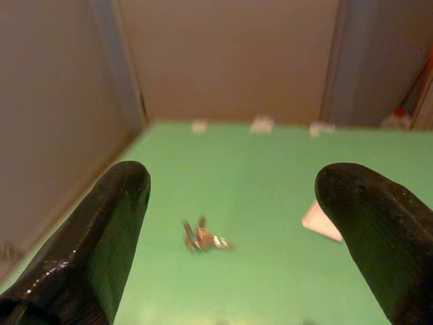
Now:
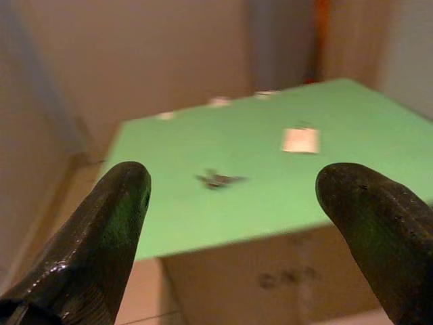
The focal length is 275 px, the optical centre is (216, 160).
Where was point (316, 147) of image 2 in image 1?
hidden
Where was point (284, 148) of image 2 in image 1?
[304, 220]
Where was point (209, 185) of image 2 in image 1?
[188, 241]
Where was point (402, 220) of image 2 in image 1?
on the gripper
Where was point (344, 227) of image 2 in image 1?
on the gripper
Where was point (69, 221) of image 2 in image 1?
on the gripper
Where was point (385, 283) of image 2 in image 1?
on the gripper
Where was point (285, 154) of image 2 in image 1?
[302, 230]
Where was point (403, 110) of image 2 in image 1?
out of view
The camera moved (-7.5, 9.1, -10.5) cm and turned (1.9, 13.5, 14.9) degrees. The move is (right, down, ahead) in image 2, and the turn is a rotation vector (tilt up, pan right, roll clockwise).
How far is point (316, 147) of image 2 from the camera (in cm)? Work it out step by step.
Match in image 1: hidden, so can't triangulate
Depth by eye ≈ 47.6 cm
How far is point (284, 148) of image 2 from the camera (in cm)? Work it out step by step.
Match in image 1: (304, 220)
Lens distortion: small
With the camera's turn undone = (304, 220) rotated by (-1.9, -13.5, -14.9) degrees = (250, 211)
Shift in y = 211 − 148 = 63 px
Pixels from centre = 211 − 160 = 51 px
Depth = (focal length × move down − pixels from centre × move ahead) / shift = (275 × 9.1 − 51 × (-10.5)) / 63 = (2502.5 − (-535.5)) / 63 = 3038 / 63 = 48.2 cm
